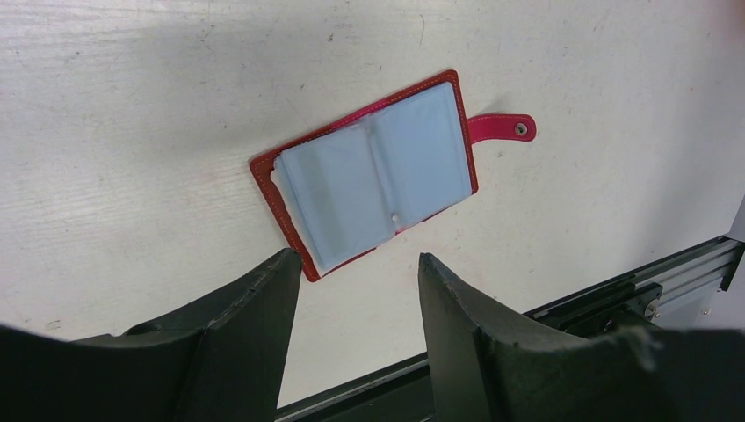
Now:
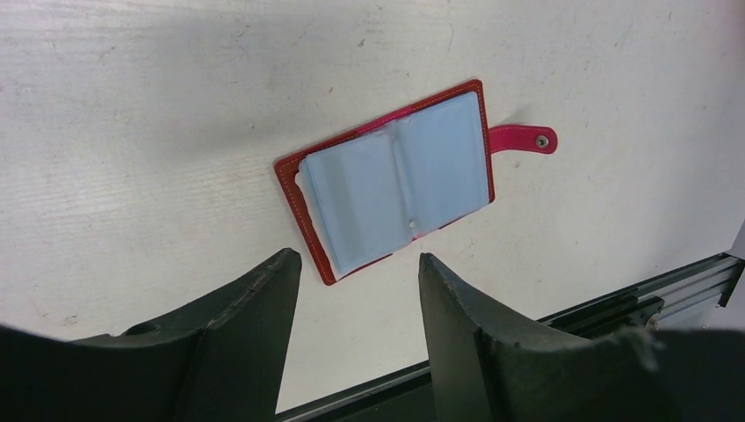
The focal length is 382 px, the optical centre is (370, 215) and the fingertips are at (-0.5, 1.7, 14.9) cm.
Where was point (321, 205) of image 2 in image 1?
[300, 202]
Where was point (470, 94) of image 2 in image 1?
[445, 85]
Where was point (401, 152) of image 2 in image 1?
[379, 146]
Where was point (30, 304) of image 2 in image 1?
[11, 310]
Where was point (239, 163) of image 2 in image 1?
[214, 162]
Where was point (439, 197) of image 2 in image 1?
[421, 190]
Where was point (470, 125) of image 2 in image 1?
[447, 116]
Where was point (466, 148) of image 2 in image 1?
[445, 139]
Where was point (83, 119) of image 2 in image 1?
[52, 124]
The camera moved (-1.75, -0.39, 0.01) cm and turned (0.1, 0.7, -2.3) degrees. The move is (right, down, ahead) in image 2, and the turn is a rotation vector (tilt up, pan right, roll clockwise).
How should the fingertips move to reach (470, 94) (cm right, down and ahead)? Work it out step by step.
Match in image 1: (445, 85)
Lens distortion: small
With the camera's turn undone = (445, 85) rotated by (-0.1, -0.7, 2.3) degrees = (445, 89)
Disparity in x = 445 - 470 = -25 px
Pixels from centre = 445 - 370 = 75 px
Depth = (focal length · move right - pixels from centre · move ahead) / disparity = (382 · (-1.75) - 75 · 0.01) / (-25) = (-668.5 - 0.75) / (-25) = -669.25 / (-25) = 26.8 cm
Right of the camera = (x - centre x) · depth / focal length = (470 - 370) · 26.8 / 382 = 7.0 cm
Down from the camera = (y - centre y) · depth / focal length = (94 - 215) · 26.8 / 382 = -8.5 cm
From the fingertips = (right, down, depth) - fingertips = (7.0, -8.5, 26.8) - (-0.5, 1.7, 14.9) = (7.5, -10.2, 11.9) cm
Between the fingers? no
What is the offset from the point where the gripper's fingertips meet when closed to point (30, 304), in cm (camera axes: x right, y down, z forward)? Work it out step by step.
Match in image 1: (11, 310)
Lens distortion: small
With the camera's turn undone = (11, 310) rotated by (-0.1, -0.7, 2.3) degrees = (-2, 297)
Disparity in x = -2 - 30 = -32 px
Pixels from centre = -2 - 370 = -372 px
Depth = (focal length · move right - pixels from centre · move ahead) / disparity = (382 · (-1.75) - (-372) · 0.01) / (-32) = (-668.5 - (-3.72)) / (-32) = -664.78 / (-32) = 20.8 cm
Right of the camera ≈ -18.8 cm
Down from the camera ≈ 4.9 cm
From the fingertips = (right, down, depth) - fingertips = (-18.8, 4.9, 20.8) - (-0.5, 1.7, 14.9) = (-18.3, 3.2, 5.9) cm
Between the fingers? no
